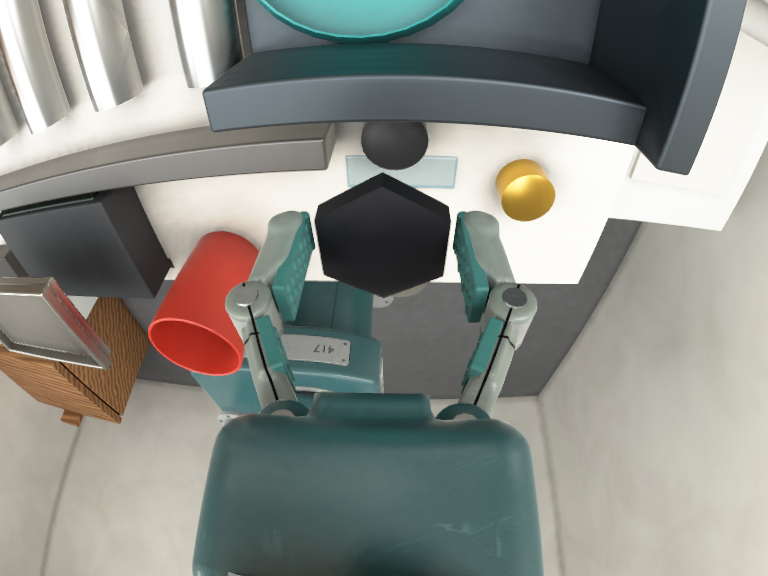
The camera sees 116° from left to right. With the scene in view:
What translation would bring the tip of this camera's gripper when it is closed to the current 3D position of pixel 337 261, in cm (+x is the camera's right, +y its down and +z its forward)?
(-1.5, 0.6, 0.3)

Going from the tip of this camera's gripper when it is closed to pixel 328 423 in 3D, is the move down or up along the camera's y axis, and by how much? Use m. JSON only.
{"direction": "down", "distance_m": 0.037}

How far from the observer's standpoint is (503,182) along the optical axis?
222 mm

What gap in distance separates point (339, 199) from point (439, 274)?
42 millimetres

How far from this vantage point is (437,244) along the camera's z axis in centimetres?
11.6

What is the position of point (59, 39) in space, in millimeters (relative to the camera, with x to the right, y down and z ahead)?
(-212, -162, 144)

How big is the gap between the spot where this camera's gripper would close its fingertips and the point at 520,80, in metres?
0.081

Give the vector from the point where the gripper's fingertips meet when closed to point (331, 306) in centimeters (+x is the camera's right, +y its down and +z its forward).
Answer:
(-8.9, 4.6, 52.1)

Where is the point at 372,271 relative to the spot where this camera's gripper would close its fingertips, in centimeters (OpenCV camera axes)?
(-0.3, 0.9, 0.5)

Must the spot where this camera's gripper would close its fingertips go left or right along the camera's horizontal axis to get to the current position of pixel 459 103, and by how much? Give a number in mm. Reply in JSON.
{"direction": "right", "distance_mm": 28}

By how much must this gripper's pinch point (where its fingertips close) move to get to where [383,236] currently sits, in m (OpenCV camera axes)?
(0.000, -0.001, -0.006)

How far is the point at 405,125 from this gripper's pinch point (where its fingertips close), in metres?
0.092

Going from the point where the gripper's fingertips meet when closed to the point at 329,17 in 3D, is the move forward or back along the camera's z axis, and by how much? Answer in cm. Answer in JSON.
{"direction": "forward", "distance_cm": 3.0}

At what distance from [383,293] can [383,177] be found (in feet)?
0.143

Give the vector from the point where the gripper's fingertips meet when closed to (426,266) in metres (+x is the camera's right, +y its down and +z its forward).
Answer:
(0.014, 0.007, 0.004)

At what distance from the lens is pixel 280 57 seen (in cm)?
14.8

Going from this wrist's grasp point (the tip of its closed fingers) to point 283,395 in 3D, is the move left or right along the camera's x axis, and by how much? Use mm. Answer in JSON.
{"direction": "left", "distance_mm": 22}

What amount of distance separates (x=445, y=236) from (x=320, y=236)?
1.53 inches

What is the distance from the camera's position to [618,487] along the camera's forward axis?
50.41 inches

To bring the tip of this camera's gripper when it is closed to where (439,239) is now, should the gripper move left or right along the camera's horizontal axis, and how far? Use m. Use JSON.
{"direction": "right", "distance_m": 0.017}
